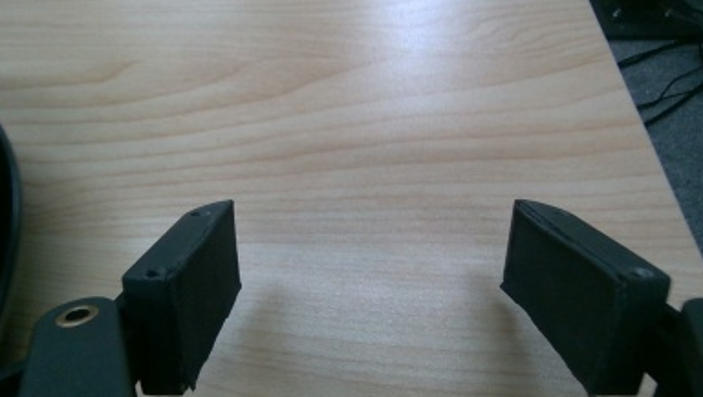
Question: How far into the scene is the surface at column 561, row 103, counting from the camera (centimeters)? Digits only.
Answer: 14.8

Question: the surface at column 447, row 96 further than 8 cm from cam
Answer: yes

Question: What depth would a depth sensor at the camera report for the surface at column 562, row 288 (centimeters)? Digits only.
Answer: 7.5

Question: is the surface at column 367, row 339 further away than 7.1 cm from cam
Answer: yes

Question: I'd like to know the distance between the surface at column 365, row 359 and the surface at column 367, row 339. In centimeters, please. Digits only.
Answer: 0.5

